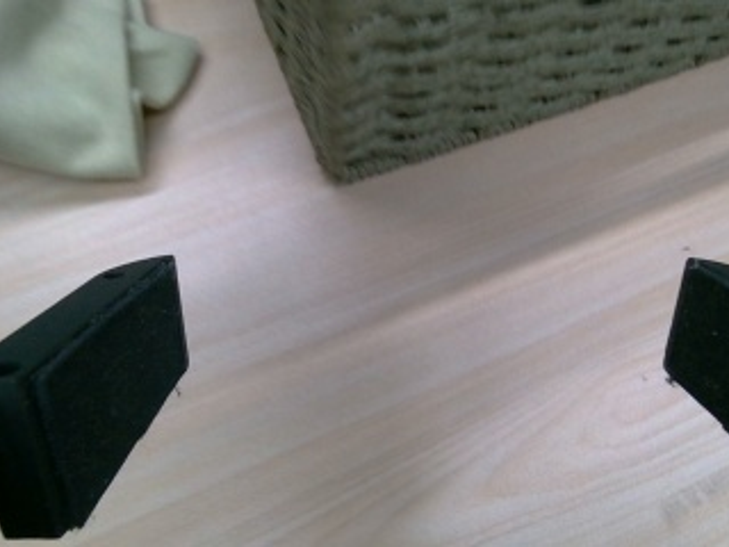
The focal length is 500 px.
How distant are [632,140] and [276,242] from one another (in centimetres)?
15.0

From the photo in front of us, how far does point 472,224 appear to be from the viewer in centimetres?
18.4

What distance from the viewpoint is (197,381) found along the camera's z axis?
0.539 feet

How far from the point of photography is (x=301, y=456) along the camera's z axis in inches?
6.25

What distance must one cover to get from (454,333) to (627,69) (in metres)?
0.126

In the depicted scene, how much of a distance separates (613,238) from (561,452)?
8.3 cm

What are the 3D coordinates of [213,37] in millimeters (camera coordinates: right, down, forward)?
(-61, -95, 202)

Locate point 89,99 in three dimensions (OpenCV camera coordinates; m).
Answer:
(-0.098, -0.062, 0.181)

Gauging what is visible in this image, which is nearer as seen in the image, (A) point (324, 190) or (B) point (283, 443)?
(B) point (283, 443)

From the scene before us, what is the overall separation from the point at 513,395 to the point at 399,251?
64 mm

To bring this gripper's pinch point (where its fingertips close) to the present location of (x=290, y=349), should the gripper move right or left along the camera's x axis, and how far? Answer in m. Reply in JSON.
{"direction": "left", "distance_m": 0.041}

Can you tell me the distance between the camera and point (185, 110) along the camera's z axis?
19.2 centimetres

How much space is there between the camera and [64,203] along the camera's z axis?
0.588 ft

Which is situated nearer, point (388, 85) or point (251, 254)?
point (388, 85)

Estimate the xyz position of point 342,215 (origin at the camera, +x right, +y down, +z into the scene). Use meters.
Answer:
(-0.008, -0.021, 0.183)

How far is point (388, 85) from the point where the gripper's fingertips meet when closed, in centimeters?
6.7

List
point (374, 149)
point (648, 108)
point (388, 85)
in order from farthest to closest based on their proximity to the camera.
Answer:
point (648, 108), point (374, 149), point (388, 85)

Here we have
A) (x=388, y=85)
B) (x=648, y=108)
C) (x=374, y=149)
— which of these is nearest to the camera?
(x=388, y=85)

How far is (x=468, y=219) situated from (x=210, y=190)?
0.313 ft

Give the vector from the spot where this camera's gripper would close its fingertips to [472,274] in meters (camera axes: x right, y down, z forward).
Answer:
(0.023, -0.002, 0.068)

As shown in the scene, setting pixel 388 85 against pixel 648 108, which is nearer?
pixel 388 85

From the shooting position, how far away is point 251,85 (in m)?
0.197

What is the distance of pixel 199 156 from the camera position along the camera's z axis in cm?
18.7

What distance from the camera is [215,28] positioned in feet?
0.667

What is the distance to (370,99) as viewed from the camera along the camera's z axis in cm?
14.7

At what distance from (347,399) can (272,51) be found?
141 mm

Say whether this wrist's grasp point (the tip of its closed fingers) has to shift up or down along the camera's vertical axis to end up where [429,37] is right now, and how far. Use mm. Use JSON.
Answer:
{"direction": "up", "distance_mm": 66}
